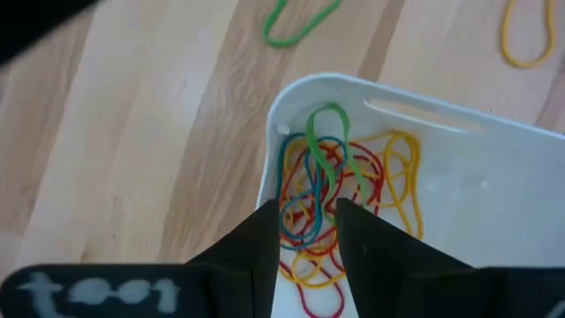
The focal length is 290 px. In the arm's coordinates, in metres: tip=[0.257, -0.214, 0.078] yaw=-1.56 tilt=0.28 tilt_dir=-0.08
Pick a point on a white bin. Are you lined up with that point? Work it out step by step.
White bin: at (491, 177)
Spot straight below the gripper: (297, 182)
Offset right in the picture ≈ 0.132 m
Offset up in the picture ≈ 0.003 m
Picture right, in the arm's axes = (cos(yaw), sin(yaw)) = (cos(-1.56), sin(-1.56)) = (0.011, -1.000)
Picture up, in the arm's axes = (-sin(yaw), cos(yaw)) = (1.000, 0.011)
Move = offset right × picture right + offset up × picture up = 0.132 × (0.011, -1.000) + 0.003 × (1.000, 0.011) = (0.004, -0.132) m
Target = tip + move = (0.257, -0.214) + (0.004, -0.132) = (0.261, -0.346) m
Length of the move = √(0.004² + (-0.132)²) = 0.132 m
Lined up (within 0.02 m)? 0.132 ≥ 0.02, so no
